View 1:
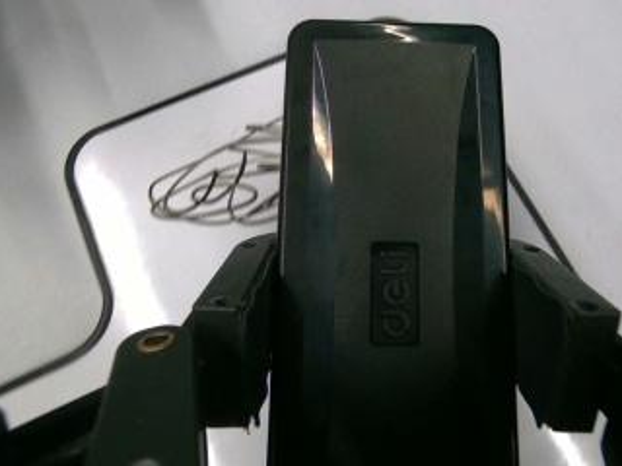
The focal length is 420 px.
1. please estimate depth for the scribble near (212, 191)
0.170 metres
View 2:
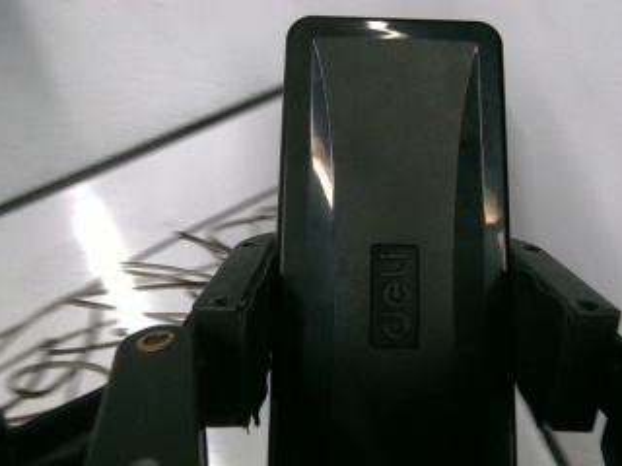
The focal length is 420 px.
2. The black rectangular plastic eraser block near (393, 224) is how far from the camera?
0.076 metres
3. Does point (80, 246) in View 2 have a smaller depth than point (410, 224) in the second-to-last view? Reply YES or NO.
NO
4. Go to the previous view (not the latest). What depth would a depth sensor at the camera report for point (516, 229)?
0.160 metres
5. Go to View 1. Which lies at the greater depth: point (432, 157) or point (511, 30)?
Point (511, 30)
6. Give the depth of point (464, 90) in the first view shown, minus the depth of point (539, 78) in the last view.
-0.049 metres
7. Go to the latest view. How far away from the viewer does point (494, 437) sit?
0.071 metres
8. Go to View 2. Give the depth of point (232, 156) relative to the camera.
0.121 metres
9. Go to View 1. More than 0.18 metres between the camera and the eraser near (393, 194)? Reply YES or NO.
NO
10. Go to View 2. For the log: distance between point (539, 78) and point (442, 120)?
0.074 metres
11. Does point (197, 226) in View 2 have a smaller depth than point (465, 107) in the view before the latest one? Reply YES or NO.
NO
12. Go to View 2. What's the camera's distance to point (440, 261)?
0.075 metres
